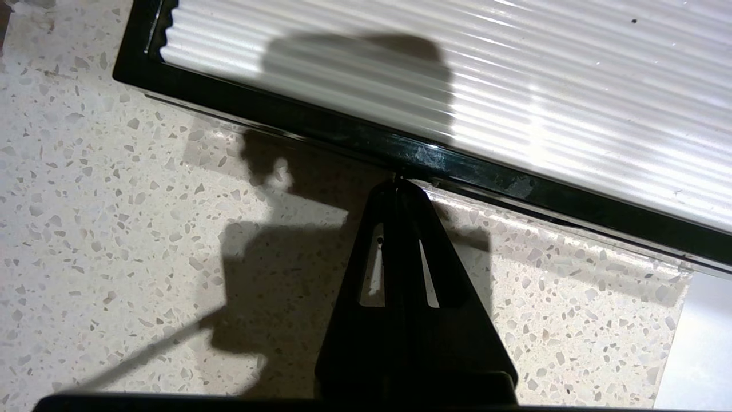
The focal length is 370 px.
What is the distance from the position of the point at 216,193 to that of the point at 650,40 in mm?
156

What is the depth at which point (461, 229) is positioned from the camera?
0.160 metres

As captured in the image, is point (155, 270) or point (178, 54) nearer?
point (178, 54)

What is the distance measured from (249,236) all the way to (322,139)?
0.084 m

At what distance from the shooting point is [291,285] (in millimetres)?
160

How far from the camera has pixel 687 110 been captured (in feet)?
0.302

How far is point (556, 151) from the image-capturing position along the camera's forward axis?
0.300 ft

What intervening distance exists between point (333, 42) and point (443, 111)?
32mm

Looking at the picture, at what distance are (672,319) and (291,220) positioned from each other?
17.4 cm

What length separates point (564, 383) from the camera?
0.162m

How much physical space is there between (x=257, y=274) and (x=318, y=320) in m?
0.033

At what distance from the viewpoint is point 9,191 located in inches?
6.22

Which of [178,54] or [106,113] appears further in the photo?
[106,113]

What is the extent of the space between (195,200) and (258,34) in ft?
0.300

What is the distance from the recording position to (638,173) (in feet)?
0.301

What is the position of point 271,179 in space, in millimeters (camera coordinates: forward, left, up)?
(159, 41, 13)

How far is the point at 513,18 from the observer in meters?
0.091

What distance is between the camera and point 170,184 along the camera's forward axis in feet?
0.521

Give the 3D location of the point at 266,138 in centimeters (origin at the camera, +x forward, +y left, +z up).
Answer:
(15.8, 4.2, 3.0)

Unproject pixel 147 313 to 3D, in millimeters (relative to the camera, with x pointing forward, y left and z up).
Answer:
(160, 95, -46)

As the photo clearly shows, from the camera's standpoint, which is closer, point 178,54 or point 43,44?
point 178,54
